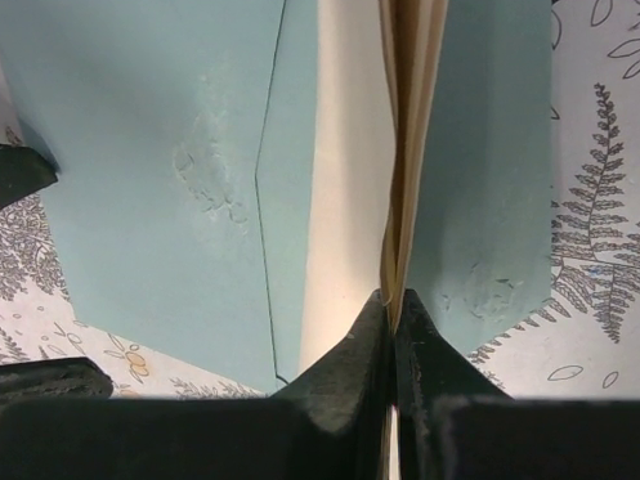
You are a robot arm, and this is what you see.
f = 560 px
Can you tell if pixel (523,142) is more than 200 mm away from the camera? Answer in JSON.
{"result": false}
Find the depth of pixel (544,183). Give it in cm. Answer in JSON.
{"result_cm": 13}
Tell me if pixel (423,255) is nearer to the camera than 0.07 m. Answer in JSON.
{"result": false}
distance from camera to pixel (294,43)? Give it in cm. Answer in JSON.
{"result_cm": 13}
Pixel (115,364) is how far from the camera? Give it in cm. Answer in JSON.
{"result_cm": 27}
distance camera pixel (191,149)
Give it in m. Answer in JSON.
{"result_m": 0.17}
